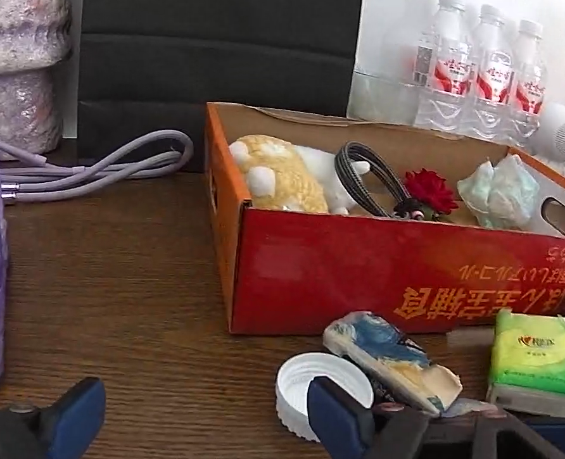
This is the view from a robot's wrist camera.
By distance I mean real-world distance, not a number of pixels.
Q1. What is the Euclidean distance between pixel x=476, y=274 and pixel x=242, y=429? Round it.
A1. 15 centimeters

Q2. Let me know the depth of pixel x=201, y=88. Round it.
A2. I'd estimate 42 centimeters.

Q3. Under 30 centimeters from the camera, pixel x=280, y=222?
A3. Yes

